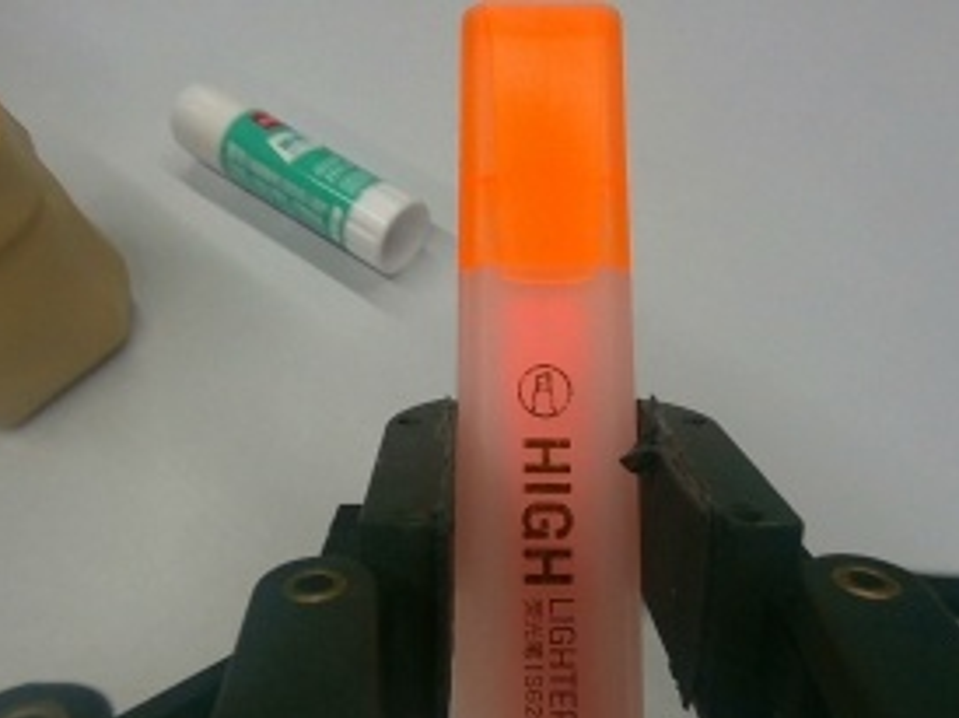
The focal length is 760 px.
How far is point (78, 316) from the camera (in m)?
0.21
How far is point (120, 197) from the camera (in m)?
0.27
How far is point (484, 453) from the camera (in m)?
0.09
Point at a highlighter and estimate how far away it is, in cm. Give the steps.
Location: (544, 316)
Opposite edges: (460, 422), (635, 422)
Size in the image = 635 - 460 = 175 px
True size ≈ 2.1 cm
Depth = focal length × true size / size in the image = 760 × 2.1 / 175 = 9.1 cm
